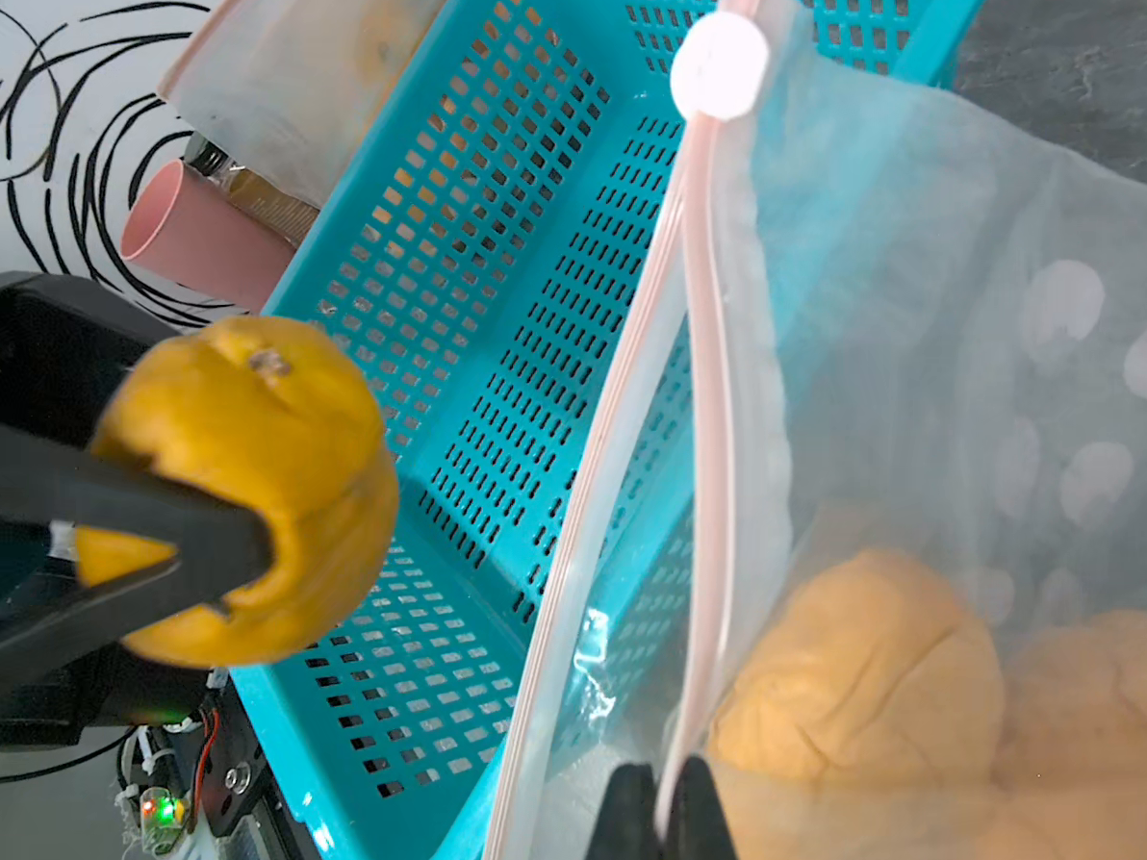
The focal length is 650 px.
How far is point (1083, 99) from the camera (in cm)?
25.5
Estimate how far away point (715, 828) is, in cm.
7.8
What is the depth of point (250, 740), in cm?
37.2
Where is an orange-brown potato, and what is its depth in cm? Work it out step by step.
Position in the image: (254, 493)
Edges: (220, 322), (277, 660)
Size in the image = √((277 - 220)² + (660 - 322)²) = 343 px
True size ≈ 6.9 cm
Depth = focal length × true size / size in the image = 650 × 6.9 / 343 = 13.1 cm
